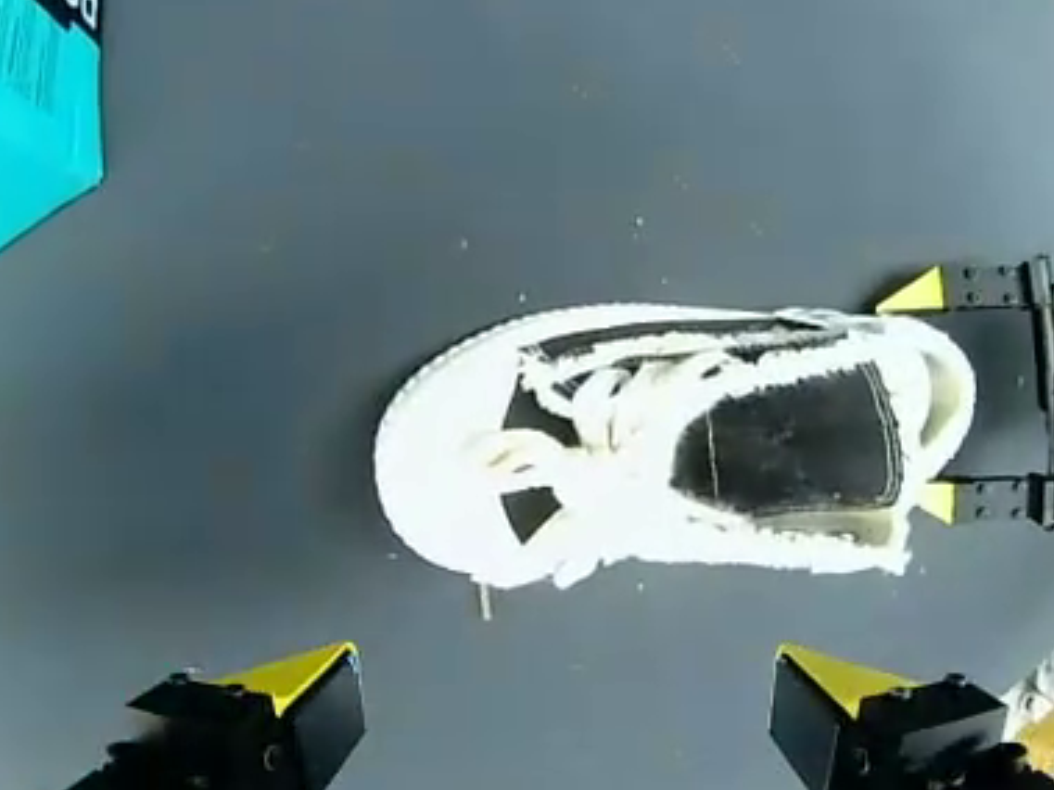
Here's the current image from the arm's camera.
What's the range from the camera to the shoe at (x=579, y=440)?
about 18.9 cm
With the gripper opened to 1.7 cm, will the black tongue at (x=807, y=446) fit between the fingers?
no
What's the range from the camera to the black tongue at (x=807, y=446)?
about 17.1 cm
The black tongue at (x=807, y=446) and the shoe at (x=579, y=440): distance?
about 7.2 cm
